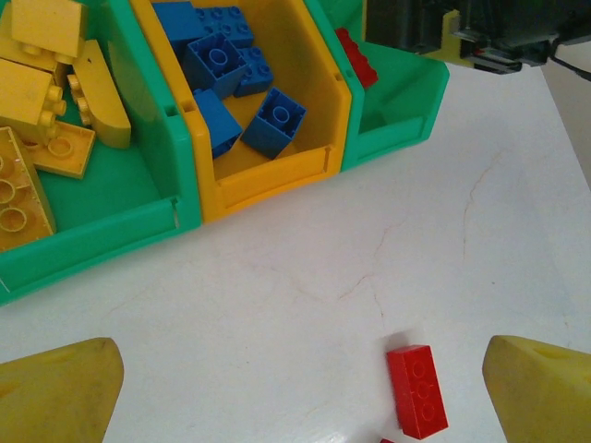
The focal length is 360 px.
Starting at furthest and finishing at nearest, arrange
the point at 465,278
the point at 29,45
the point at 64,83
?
the point at 465,278, the point at 64,83, the point at 29,45

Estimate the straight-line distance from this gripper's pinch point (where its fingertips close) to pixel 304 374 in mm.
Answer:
192

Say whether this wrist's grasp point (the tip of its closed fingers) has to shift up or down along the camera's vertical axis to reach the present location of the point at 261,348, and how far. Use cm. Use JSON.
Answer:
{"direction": "down", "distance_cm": 5.7}

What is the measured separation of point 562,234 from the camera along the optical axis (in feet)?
1.539

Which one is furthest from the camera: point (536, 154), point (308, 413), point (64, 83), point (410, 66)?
point (536, 154)

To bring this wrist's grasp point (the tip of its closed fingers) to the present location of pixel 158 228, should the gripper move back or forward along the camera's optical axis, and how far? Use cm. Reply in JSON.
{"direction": "forward", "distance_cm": 12.1}

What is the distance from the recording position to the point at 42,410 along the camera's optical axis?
67 mm

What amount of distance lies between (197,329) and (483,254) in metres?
0.309

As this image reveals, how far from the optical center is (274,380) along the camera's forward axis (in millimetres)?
258

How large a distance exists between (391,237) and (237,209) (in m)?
0.161

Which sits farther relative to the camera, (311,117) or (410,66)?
(410,66)

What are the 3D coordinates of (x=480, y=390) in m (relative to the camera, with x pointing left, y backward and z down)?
(-0.174, -0.339, 0.160)

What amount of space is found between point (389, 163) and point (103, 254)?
0.269 meters

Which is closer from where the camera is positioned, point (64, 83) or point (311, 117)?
point (64, 83)

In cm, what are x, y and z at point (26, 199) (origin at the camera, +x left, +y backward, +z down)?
(14.9, -19.8, -1.2)

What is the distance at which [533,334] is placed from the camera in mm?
393

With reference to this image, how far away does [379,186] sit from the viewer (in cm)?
35.0

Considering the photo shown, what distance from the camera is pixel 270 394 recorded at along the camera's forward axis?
0.254 meters

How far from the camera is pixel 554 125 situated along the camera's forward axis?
0.538 metres

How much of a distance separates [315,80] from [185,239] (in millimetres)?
148

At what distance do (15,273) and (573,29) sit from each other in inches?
12.16

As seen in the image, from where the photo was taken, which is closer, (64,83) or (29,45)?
(29,45)

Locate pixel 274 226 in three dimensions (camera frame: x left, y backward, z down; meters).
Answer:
(0.017, -0.290, 0.004)

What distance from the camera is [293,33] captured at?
0.267 metres

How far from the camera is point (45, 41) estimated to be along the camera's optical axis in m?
0.201

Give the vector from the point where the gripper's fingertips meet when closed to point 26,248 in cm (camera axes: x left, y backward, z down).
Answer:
(13.4, -8.2, -2.1)

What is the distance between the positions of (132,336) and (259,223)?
0.117 metres
